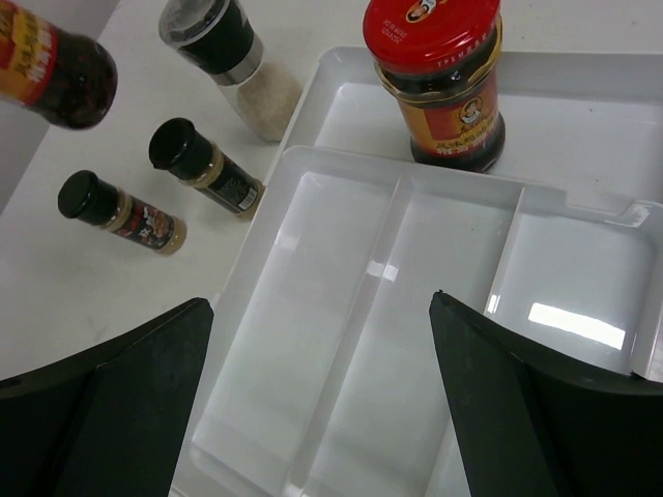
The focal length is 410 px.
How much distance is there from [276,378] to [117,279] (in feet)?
0.723

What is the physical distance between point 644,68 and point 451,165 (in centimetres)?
12.8

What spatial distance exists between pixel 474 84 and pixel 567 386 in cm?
18.5

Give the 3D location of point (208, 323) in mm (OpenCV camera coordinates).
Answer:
(-46, 26, 149)

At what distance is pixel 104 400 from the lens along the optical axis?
82 millimetres

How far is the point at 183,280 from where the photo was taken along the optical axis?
0.384m

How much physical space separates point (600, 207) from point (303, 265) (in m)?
0.215

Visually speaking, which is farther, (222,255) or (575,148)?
(222,255)

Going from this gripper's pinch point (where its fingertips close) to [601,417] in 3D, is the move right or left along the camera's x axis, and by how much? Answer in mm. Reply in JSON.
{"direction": "right", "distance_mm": 41}

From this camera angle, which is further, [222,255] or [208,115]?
[208,115]

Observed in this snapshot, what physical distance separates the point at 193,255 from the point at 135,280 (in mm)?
73

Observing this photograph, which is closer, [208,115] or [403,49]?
[403,49]

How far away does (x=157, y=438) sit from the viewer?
0.105m

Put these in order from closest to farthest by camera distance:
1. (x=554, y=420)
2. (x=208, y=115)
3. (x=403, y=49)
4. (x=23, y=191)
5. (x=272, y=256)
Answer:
1. (x=554, y=420)
2. (x=403, y=49)
3. (x=272, y=256)
4. (x=208, y=115)
5. (x=23, y=191)

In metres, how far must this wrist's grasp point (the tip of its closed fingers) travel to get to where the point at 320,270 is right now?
0.178

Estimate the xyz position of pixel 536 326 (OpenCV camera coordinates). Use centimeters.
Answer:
(12.7, 4.7, 25.5)

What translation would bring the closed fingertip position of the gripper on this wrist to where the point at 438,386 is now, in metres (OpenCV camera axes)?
(0.074, 0.069, 0.117)

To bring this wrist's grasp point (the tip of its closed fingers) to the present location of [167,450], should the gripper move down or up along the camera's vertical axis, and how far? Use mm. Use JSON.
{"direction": "down", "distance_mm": 36}

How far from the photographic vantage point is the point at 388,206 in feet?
0.977

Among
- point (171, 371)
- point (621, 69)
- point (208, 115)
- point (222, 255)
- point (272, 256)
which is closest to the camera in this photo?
point (171, 371)

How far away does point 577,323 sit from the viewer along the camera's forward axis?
246mm

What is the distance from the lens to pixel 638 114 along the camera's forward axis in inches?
10.64

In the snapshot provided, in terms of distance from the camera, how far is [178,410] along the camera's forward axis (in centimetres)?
11.9

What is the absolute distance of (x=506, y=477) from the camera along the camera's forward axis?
0.086 metres

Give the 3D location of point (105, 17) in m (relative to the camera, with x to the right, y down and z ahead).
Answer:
(-0.372, -0.382, 0.655)

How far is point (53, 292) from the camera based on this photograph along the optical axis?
454 mm

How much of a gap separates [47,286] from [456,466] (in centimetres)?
46.7
